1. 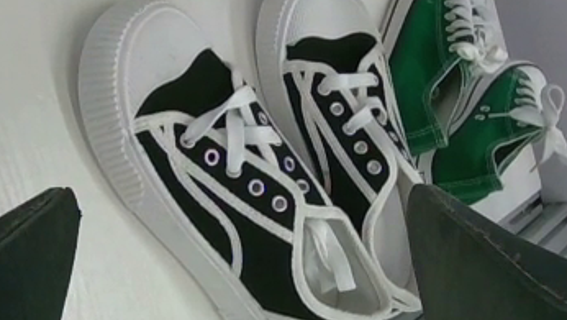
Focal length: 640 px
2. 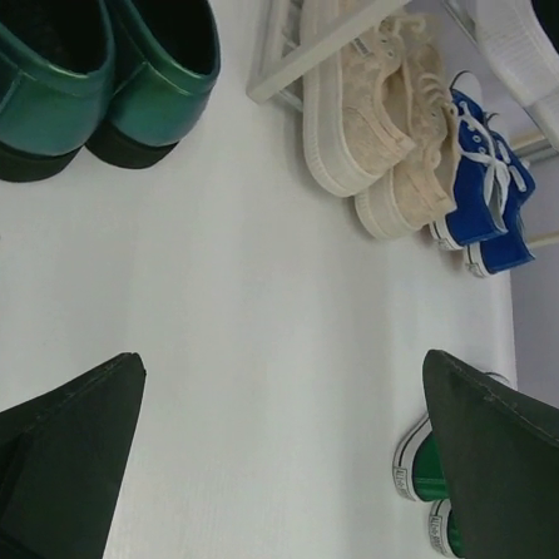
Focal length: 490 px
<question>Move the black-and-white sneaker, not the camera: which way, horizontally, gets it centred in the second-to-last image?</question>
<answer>right</answer>
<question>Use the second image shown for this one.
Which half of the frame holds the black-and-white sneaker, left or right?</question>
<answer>right</answer>
